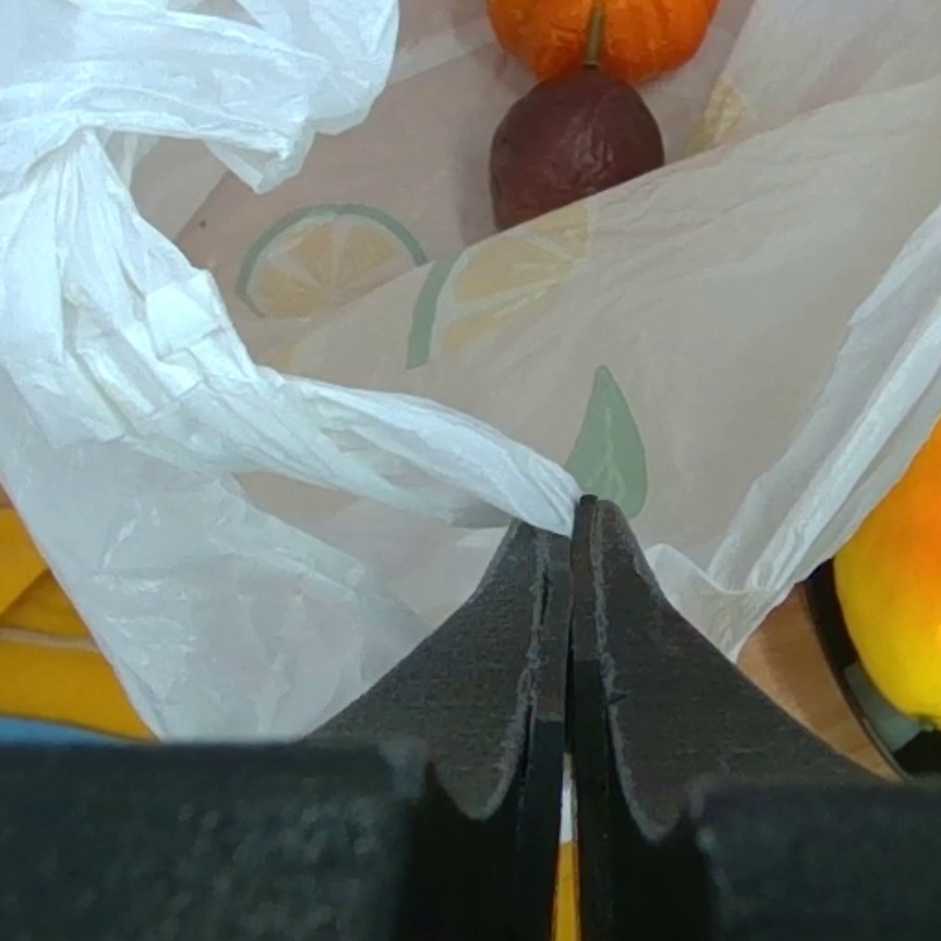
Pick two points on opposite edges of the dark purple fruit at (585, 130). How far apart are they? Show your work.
Actual span ≈ 5.3 cm
Endpoints: (489, 169), (647, 106)
Span in the image = √((647 − 489)² + (169 − 106)²) = 170 px
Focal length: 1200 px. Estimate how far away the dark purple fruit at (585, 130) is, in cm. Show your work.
Depth = focal length × actual span ÷ span in the image = 1200 × 5.3 ÷ 170 = 37.4 cm
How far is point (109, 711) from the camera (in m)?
0.358
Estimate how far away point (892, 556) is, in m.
0.326
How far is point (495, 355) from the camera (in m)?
0.269
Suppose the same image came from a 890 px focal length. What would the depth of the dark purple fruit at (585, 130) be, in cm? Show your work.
Depth = focal length × actual span ÷ span in the image = 890 × 5.3 ÷ 170 = 27.7 cm
